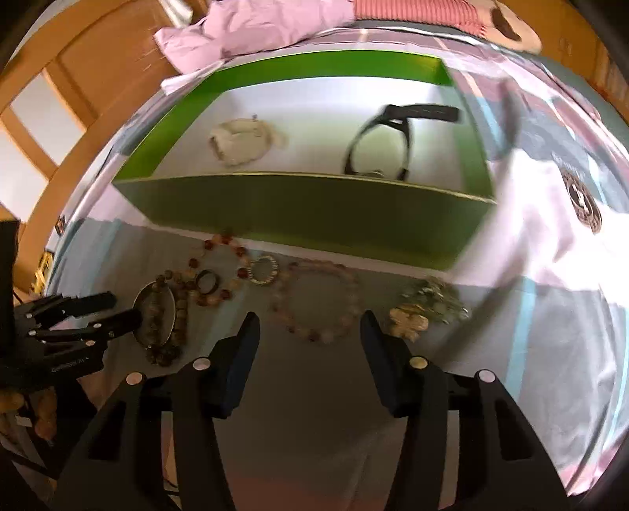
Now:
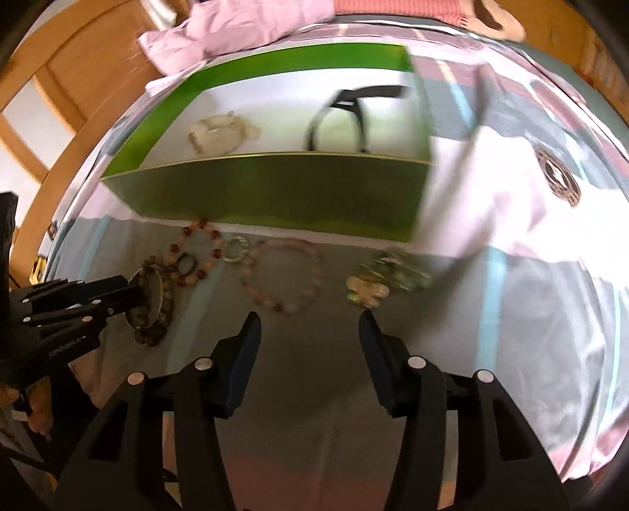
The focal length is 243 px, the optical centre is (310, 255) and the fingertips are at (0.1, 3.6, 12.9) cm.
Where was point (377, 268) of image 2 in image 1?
[416, 298]
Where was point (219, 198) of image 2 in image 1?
[245, 213]
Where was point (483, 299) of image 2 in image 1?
[515, 330]
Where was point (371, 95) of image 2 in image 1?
[423, 115]
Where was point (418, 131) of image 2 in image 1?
[470, 160]
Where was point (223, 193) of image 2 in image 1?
[249, 209]
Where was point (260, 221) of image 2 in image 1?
[291, 240]
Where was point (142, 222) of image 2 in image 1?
[156, 231]
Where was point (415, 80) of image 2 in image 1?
[460, 99]
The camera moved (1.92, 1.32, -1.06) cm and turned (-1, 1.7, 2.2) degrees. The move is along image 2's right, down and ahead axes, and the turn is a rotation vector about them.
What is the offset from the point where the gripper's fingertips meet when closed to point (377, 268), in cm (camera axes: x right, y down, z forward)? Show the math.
Match in image 1: (416, 298)
Lens distortion: too large to triangulate
Depth by eye ≈ 14.8 cm
Right of the camera = (x − centre x) × depth ÷ focal length = (377 − 310) × 14.8 ÷ 243 = 4.1 cm
Down from the camera = (y − centre y) × depth ÷ focal length = (268 − 255) × 14.8 ÷ 243 = 0.8 cm
From the fingertips = (right, down, depth) − fingertips = (4.1, 0.8, 14.8) − (0.1, 3.6, 12.9) = (4.0, -2.8, 1.9) cm
Between the fingers? no
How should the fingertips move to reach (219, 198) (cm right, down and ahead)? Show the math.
Match in image 1: (245, 213)
Lens distortion: too large to triangulate
Depth by eye ≈ 15.3 cm
Right of the camera ≈ -6.2 cm
Down from the camera ≈ -3.9 cm
From the fingertips = (right, down, depth) − fingertips = (-6.2, -3.9, 15.3) − (0.1, 3.6, 12.9) = (-6.3, -7.5, 2.4) cm
Between the fingers? no
